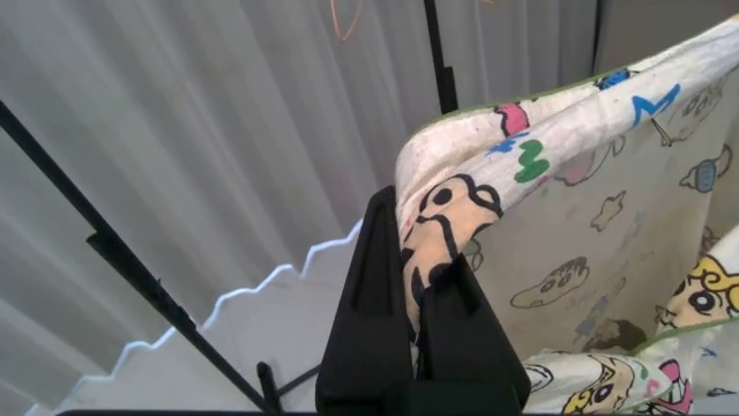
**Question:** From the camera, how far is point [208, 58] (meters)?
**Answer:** I'd say 1.078 meters.

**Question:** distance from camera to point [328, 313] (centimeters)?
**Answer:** I'd estimate 131.2 centimeters.

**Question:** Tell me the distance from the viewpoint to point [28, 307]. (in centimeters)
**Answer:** Depth: 115.1 centimeters.

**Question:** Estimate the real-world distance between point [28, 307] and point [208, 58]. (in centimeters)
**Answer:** About 95.4 centimeters, straight-line.

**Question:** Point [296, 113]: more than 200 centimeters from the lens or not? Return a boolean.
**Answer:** False

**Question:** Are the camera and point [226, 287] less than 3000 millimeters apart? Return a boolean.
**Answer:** True

